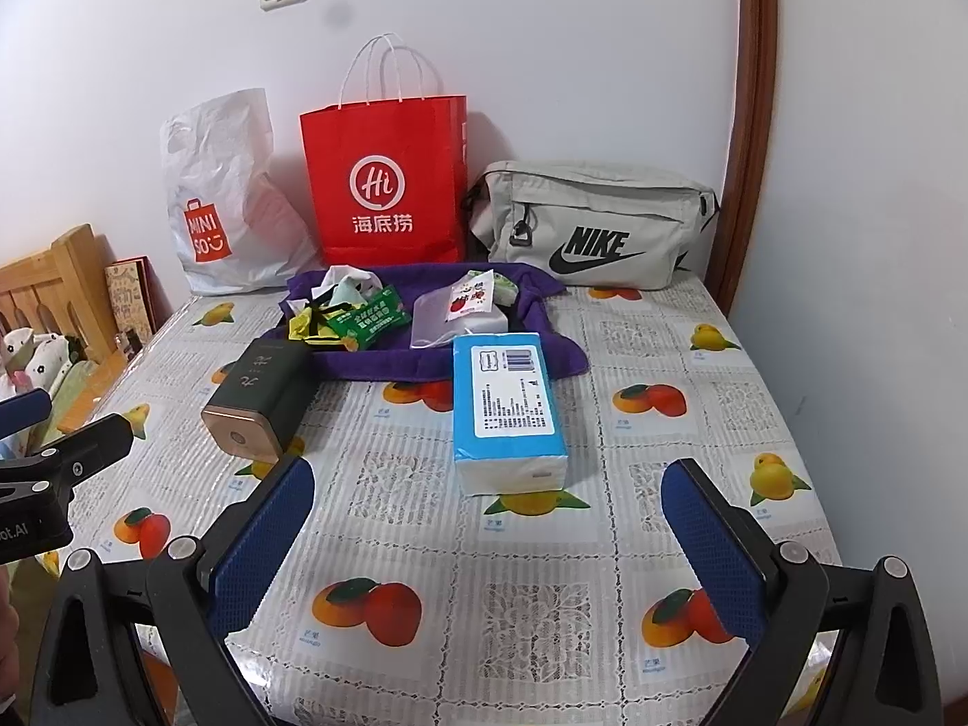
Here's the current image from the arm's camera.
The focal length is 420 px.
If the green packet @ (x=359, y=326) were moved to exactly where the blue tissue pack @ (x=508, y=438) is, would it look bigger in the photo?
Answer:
yes
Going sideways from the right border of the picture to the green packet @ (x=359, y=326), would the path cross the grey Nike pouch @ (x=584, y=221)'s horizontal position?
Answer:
yes
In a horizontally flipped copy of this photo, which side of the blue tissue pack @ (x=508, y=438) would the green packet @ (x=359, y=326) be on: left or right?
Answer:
right
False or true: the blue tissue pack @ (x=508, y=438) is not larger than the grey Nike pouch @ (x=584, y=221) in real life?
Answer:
true
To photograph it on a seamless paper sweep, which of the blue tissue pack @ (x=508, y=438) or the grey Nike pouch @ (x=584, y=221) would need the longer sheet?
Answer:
the grey Nike pouch
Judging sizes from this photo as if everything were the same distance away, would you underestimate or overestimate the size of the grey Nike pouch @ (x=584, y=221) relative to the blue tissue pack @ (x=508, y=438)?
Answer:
underestimate
